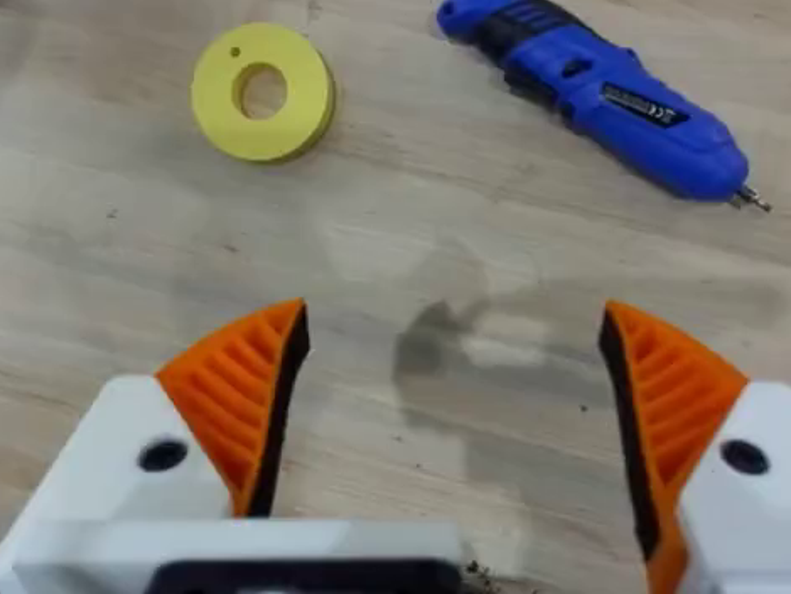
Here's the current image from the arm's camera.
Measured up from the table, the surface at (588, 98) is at 0.04 metres.
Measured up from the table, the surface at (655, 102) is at 0.04 metres.
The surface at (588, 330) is 0.00 metres above the table.
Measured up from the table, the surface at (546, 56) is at 0.04 metres.
